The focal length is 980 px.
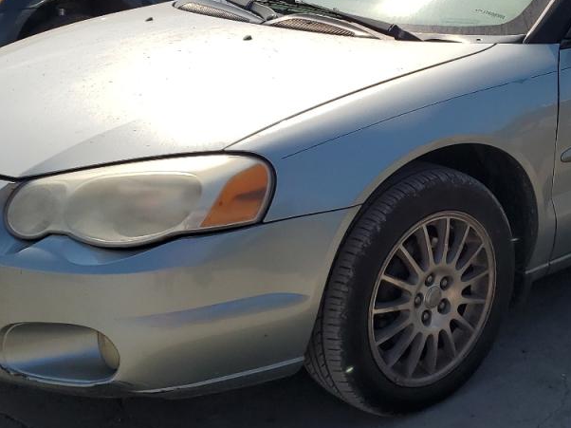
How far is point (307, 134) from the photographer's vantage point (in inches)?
99.0

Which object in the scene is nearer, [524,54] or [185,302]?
[185,302]

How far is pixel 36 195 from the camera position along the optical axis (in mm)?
2481

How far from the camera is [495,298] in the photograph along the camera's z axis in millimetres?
2959

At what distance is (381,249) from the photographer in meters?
2.59

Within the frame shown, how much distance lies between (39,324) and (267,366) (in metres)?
0.57

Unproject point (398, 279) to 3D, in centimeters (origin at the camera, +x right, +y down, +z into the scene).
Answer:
(32, 18, 274)

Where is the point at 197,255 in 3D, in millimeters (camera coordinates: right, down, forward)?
(-206, 99, 2373)

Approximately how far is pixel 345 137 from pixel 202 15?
1269mm

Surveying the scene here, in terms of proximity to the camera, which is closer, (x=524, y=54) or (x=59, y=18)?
(x=524, y=54)

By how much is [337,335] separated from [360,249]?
0.24 meters

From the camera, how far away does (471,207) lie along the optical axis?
2.80 metres

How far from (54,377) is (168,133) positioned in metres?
0.67

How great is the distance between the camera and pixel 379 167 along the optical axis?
258 cm

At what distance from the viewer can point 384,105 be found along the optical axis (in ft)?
8.66

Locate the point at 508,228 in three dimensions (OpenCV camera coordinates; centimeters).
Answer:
(68, 4, 293)

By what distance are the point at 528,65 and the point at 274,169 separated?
99 centimetres

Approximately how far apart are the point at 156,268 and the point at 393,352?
2.55 feet

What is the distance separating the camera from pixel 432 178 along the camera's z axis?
8.86ft

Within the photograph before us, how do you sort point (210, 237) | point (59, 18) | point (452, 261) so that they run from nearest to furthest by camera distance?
point (210, 237) → point (452, 261) → point (59, 18)

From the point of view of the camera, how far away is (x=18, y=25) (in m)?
5.62

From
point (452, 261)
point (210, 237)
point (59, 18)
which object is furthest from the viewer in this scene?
point (59, 18)
